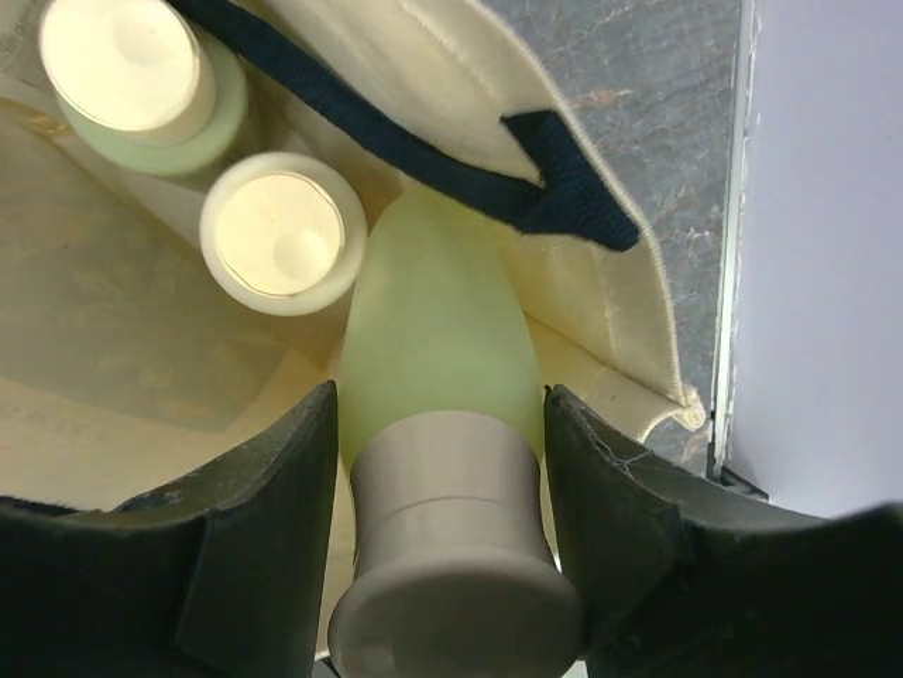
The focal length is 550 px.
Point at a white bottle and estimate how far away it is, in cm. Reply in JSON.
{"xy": [284, 222], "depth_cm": 20.1}
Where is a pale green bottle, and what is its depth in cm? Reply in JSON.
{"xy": [459, 593], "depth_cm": 8.8}
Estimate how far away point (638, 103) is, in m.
0.388
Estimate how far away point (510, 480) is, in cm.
10.7
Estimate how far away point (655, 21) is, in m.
0.379
